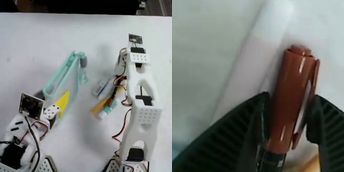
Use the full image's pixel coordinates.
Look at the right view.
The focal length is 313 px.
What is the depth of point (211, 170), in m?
0.091
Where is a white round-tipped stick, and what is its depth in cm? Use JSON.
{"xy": [265, 31], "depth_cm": 12.2}
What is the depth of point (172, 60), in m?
0.131
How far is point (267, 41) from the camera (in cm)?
12.3
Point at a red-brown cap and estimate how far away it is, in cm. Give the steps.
Location: (295, 76)
Opposite edges: (276, 153), (306, 48)
Apparent span = √((306 - 276)² + (153 - 48)²) = 109 px
Actual span ≈ 4.5 cm
Depth = focal length · actual span / apparent span = 313 · 4.5 / 109 = 12.9 cm
